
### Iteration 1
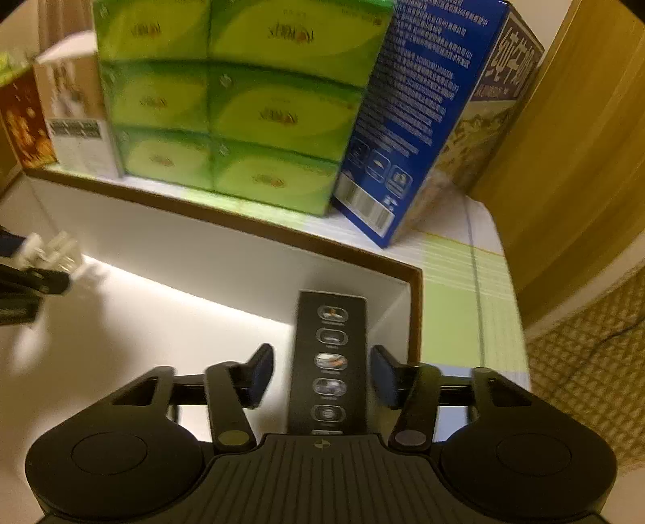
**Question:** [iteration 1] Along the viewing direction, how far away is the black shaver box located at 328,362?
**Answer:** ~16.3 centimetres


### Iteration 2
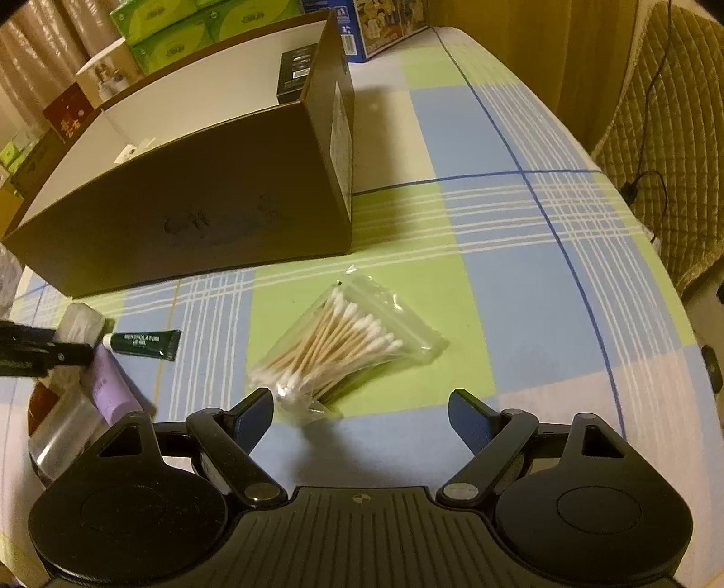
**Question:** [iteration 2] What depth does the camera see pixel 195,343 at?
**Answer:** ~22.2 centimetres

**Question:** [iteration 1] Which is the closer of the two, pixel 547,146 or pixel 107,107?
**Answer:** pixel 107,107

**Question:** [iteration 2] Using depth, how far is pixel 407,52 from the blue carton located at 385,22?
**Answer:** ~6.3 centimetres

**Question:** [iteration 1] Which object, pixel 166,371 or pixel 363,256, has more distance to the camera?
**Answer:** pixel 363,256

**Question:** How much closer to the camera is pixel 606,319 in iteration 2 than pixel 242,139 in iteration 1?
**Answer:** 8.6 centimetres

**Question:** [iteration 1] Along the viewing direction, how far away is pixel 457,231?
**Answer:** ~38.3 centimetres

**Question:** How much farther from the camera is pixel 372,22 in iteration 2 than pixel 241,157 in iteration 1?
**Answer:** 8.0 centimetres

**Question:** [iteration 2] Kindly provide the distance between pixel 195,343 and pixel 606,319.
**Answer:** ~28.0 centimetres

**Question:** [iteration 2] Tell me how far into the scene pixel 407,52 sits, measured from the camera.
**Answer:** ~40.0 centimetres

